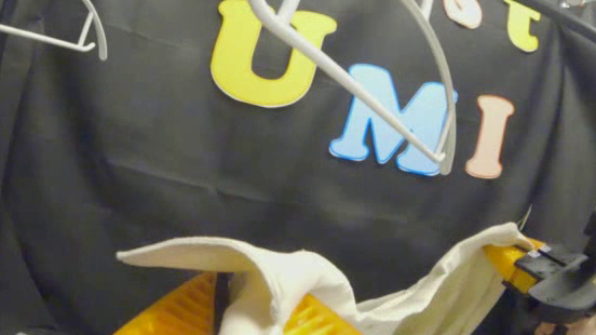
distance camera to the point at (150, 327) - 9.6 cm
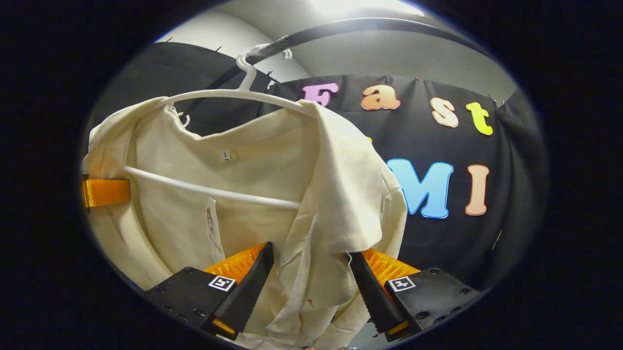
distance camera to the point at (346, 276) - 10.2 cm
